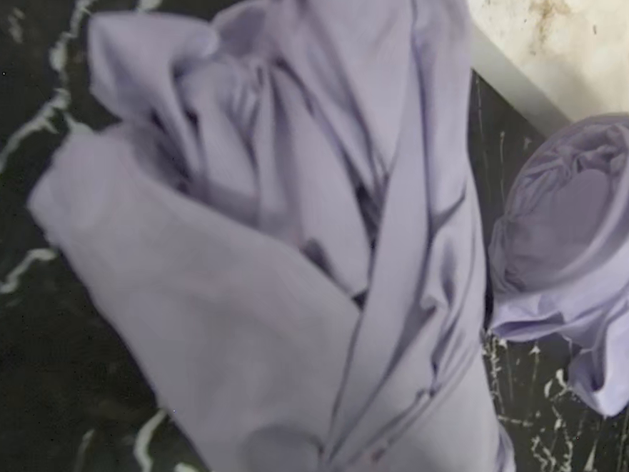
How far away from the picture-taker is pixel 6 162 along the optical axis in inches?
4.72

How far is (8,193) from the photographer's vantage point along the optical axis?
119 millimetres

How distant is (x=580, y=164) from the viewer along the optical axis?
0.140 metres

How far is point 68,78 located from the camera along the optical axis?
0.125m

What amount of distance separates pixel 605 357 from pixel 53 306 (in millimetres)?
142

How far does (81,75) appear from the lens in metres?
0.126

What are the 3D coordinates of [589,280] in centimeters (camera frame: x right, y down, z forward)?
(7.6, 1.2, 12.1)

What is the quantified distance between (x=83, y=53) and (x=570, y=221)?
0.440 feet

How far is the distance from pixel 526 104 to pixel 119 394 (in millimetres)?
159

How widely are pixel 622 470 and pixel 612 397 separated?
0.089m

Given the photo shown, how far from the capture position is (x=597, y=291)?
0.390 ft

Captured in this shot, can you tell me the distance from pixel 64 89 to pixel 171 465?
3.48 inches

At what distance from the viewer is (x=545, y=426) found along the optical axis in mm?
170

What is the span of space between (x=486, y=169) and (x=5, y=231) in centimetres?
14.1

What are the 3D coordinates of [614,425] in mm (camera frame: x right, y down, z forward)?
(130, 77, 185)

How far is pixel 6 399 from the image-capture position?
0.381 feet

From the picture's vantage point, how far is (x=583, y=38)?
0.576ft

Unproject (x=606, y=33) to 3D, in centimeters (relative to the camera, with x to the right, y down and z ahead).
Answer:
(12.0, -7.8, 18.1)
